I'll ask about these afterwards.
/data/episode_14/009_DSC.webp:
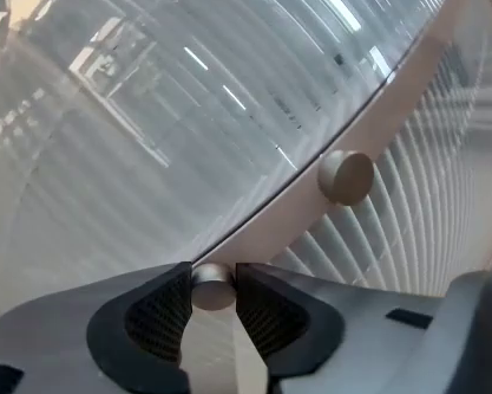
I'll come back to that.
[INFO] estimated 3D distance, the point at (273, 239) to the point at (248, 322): 5.0 cm
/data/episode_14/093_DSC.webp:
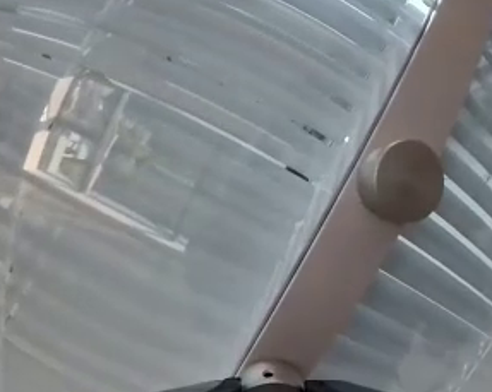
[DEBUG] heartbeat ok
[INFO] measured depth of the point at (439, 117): 9.6 cm
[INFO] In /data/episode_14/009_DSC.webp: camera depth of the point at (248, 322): 9.1 cm
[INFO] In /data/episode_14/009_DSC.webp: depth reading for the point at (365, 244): 15.8 cm
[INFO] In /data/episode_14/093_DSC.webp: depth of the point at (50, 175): 13.0 cm
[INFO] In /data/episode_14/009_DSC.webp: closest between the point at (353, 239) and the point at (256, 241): the point at (256, 241)
